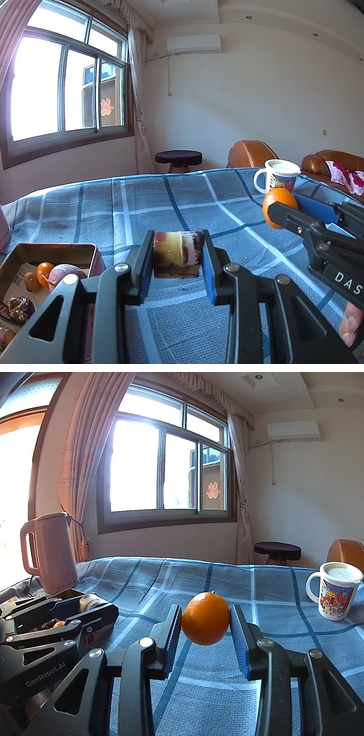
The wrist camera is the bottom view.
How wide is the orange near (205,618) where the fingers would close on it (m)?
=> About 0.034 m
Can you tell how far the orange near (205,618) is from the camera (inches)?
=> About 4.3 in
